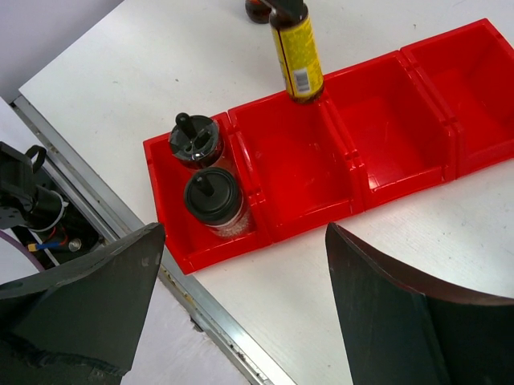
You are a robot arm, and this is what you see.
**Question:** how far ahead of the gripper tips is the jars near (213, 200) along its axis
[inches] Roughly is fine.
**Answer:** 5

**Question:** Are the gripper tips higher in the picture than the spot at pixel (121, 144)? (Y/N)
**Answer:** N

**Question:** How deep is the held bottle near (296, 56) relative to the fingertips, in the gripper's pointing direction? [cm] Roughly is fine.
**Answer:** 22

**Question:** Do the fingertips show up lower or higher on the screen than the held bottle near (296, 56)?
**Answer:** lower

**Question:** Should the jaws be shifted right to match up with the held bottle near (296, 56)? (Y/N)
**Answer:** Y

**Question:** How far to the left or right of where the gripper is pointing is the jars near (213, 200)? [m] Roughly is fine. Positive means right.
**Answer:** -0.04

